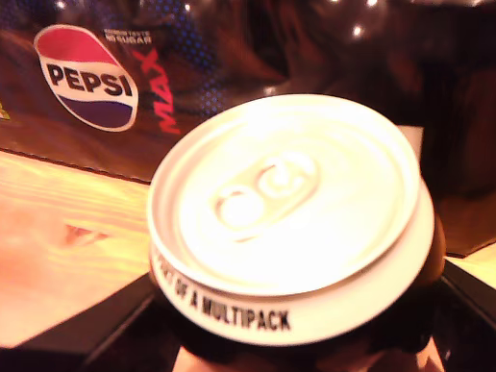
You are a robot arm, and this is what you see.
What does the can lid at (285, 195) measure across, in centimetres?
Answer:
5.4 cm
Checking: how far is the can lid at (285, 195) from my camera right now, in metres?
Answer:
0.084 m
